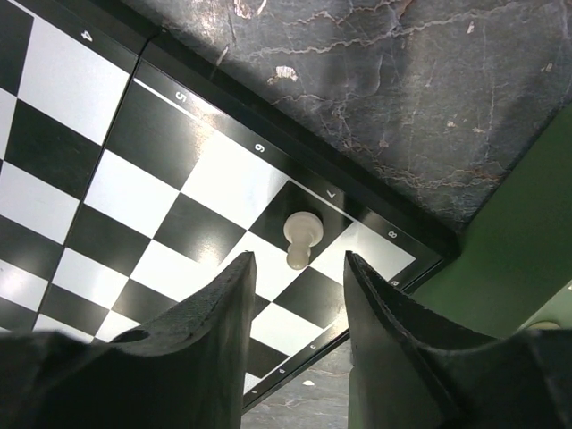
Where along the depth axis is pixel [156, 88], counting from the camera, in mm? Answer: approx. 132mm
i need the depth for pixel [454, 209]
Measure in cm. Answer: approx. 16.3cm
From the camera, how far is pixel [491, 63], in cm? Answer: approx. 12.7cm
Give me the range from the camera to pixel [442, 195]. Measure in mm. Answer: approx. 159mm
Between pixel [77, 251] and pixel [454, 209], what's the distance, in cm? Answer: approx. 17.3cm
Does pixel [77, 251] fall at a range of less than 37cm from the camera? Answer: yes
